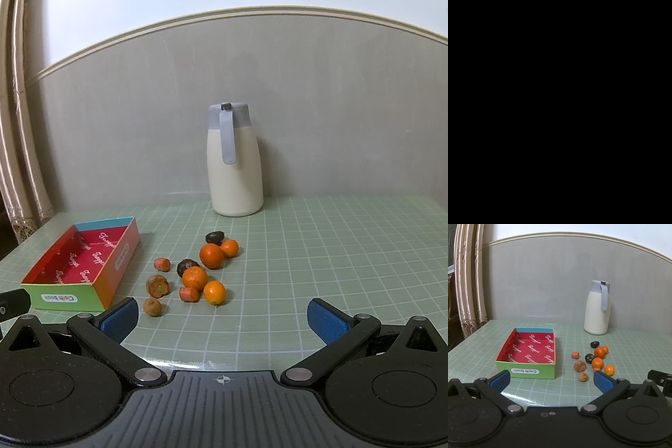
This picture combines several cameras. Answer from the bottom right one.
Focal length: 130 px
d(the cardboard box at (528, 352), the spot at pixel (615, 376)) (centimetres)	30.7
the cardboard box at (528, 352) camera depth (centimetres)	45.2
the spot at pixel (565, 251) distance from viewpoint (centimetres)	59.8
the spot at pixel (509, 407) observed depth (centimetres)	5.7
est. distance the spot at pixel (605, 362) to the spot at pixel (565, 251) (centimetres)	59.3
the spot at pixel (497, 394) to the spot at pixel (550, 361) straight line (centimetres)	34.9
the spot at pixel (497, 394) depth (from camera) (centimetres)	6.7
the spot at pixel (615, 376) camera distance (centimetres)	36.3
